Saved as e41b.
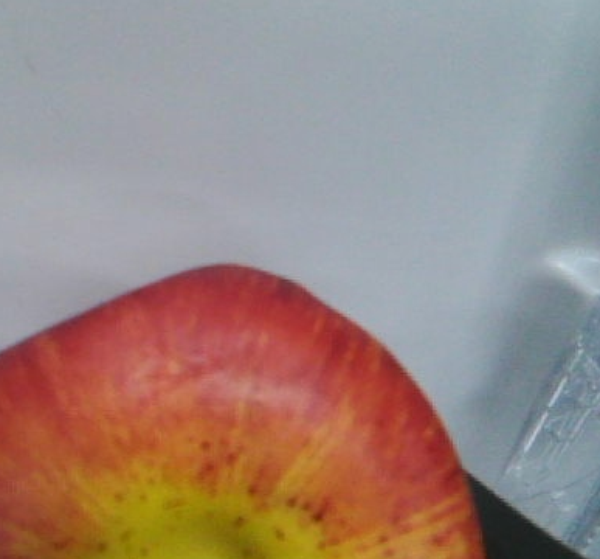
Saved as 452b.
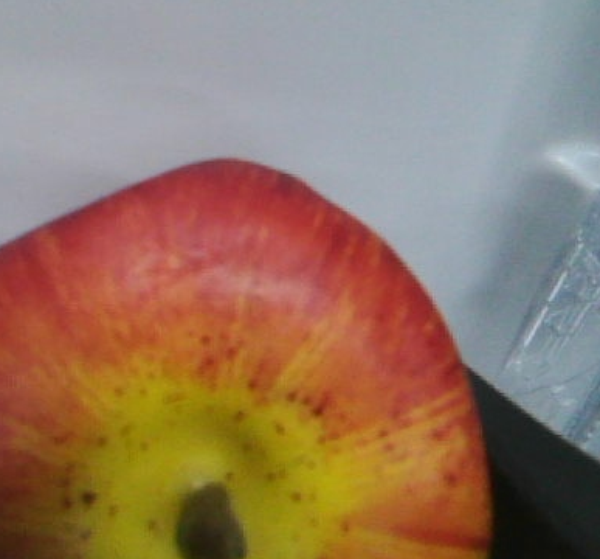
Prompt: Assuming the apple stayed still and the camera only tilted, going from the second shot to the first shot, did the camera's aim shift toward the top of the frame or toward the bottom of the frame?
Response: Toward the top of the frame.

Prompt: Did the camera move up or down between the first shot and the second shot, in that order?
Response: Down.

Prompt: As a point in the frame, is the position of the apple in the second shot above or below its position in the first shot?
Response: Above.

